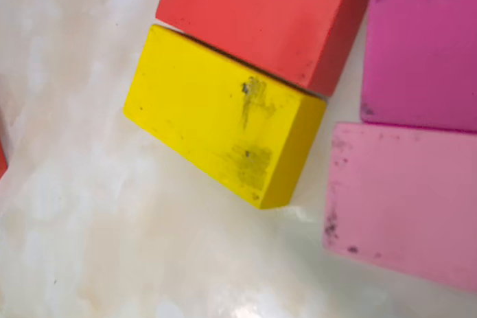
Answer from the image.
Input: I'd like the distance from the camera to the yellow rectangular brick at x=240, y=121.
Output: 12.4cm
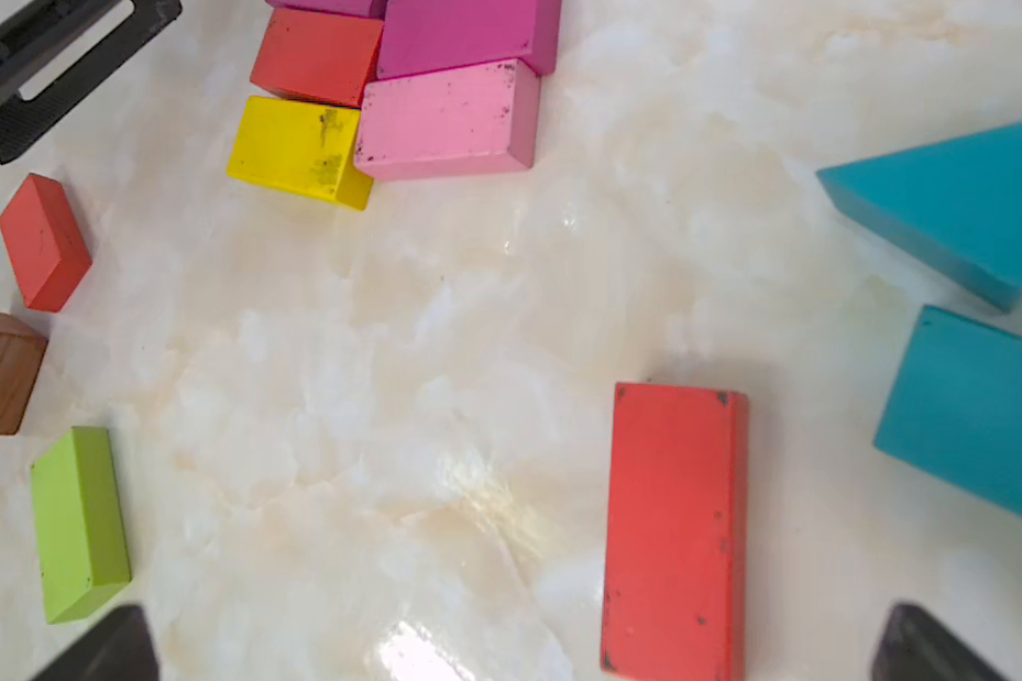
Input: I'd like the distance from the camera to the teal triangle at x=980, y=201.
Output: 13.7cm
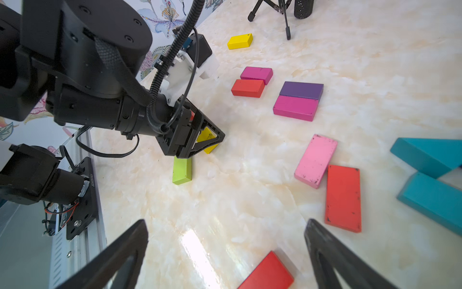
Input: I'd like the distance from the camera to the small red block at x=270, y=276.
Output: 16.5cm
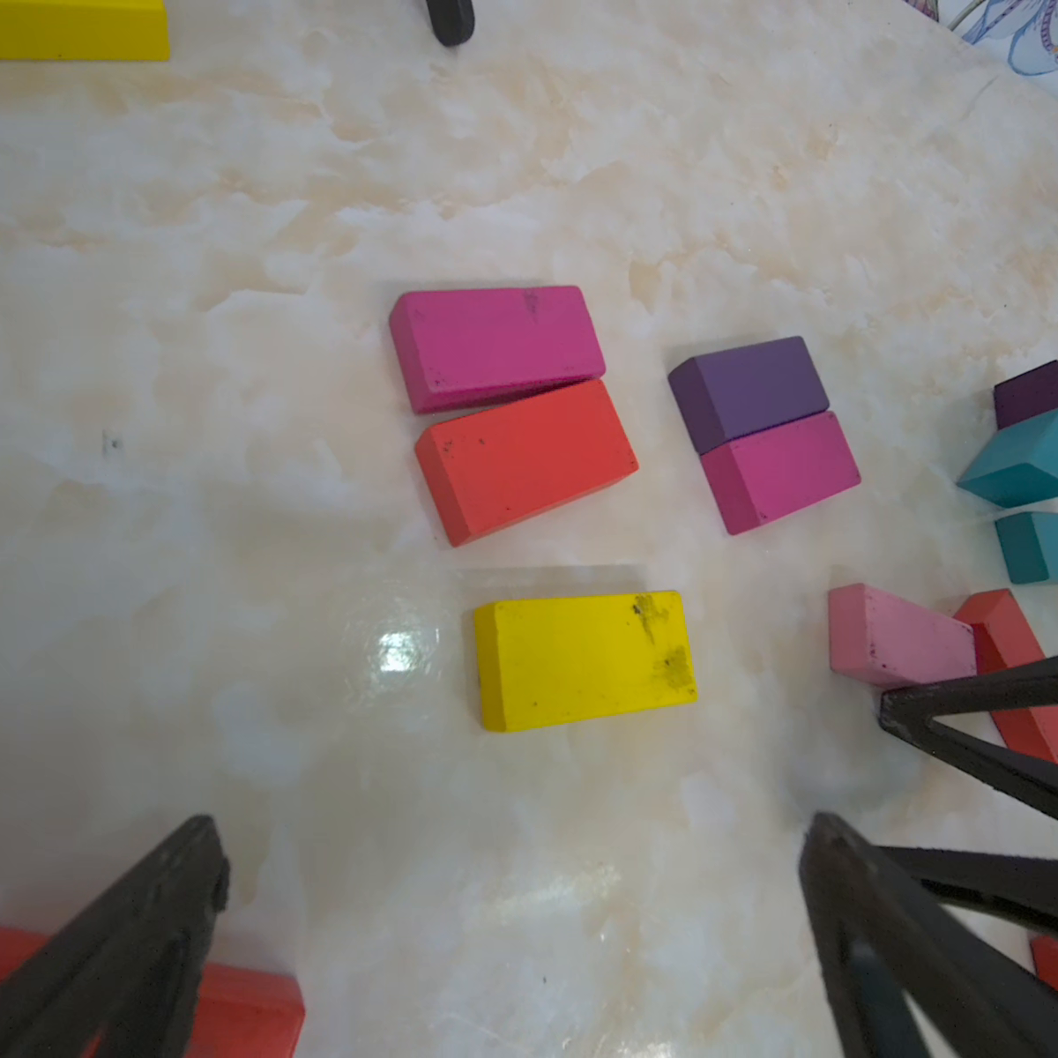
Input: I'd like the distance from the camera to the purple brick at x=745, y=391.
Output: 20.7cm
